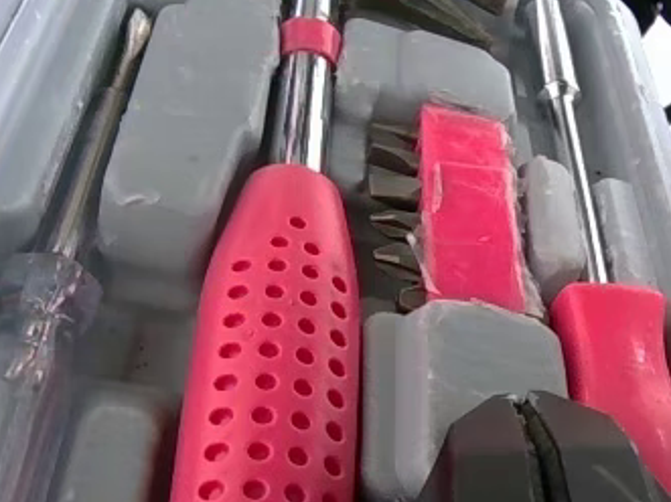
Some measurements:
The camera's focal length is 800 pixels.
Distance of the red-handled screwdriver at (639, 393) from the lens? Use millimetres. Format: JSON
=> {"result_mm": 107}
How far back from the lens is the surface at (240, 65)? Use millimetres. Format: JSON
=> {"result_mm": 135}
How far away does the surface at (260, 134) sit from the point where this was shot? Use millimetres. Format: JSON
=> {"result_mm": 129}
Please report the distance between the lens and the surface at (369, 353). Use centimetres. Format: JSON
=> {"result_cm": 10.8}
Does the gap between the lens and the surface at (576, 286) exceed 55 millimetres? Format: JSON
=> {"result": true}
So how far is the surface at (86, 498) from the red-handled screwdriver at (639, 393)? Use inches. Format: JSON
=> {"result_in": 2.9}
